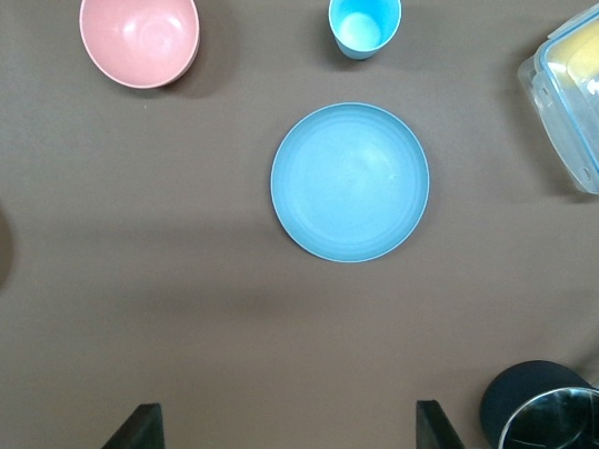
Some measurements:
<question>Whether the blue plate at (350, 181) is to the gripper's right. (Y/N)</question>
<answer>Y</answer>
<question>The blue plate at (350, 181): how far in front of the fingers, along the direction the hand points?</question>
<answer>16.0 inches</answer>
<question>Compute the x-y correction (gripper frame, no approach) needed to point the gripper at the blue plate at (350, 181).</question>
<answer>right: 2.2 inches / up: 4.0 inches</answer>
